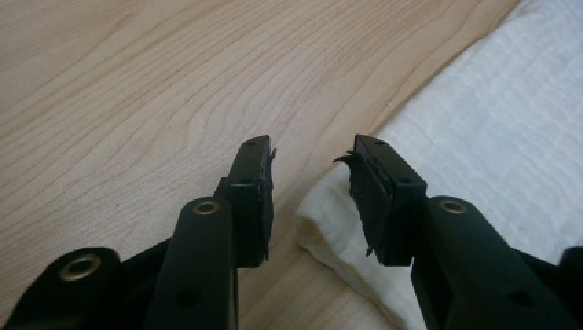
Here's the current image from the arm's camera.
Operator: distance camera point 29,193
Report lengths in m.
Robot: It's 0.12 meters away.
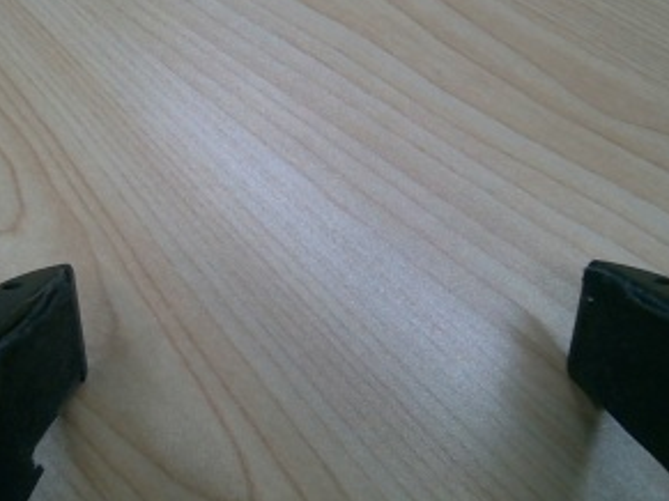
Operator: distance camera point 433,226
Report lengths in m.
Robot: It's 0.11 meters away.
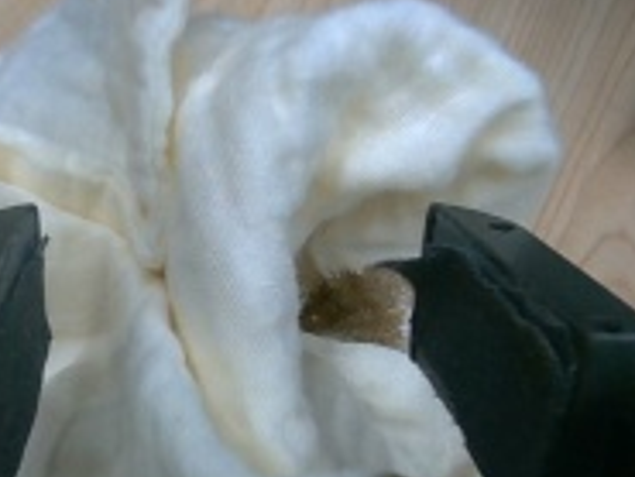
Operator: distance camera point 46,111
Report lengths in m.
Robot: It's 0.11 meters away.
